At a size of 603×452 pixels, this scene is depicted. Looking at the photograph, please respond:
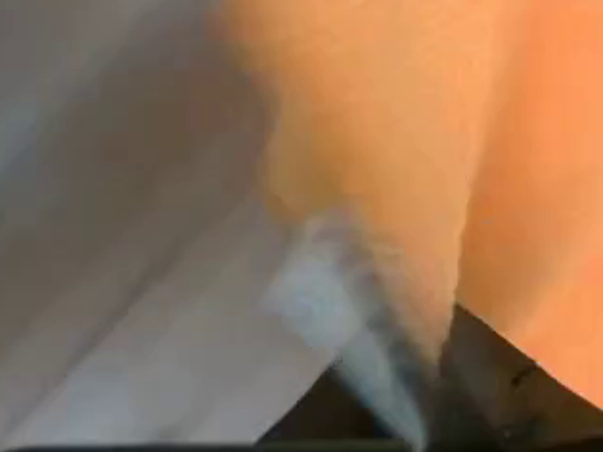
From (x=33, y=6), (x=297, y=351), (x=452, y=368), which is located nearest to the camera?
(x=452, y=368)

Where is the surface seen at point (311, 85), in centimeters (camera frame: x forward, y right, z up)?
(12.1, 0.2, 2.8)

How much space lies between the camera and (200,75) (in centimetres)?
11.9

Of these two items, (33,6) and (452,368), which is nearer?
(452,368)

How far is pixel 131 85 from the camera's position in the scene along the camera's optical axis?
0.116 m

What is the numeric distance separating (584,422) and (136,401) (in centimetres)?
8.8

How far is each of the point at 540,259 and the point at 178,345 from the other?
0.268 ft

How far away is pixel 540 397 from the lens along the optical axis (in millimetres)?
66

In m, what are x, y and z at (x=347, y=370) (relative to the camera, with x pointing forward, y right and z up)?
(0.074, 0.006, -0.017)

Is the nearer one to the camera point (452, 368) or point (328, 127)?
point (452, 368)

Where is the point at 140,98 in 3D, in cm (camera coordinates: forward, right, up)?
(11.7, -3.0, 2.4)

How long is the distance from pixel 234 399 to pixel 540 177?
3.22 inches

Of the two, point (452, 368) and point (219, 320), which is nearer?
point (452, 368)

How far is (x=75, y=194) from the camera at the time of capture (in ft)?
0.380

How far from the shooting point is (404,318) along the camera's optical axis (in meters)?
0.090

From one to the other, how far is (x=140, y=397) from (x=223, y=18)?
0.244ft

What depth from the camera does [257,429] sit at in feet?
0.429

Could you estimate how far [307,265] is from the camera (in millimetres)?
129

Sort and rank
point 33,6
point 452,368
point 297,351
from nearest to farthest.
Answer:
1. point 452,368
2. point 33,6
3. point 297,351

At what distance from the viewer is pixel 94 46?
4.47 inches

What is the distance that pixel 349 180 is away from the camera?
0.405 feet

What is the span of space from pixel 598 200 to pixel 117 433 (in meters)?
0.116

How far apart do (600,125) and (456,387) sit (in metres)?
0.093
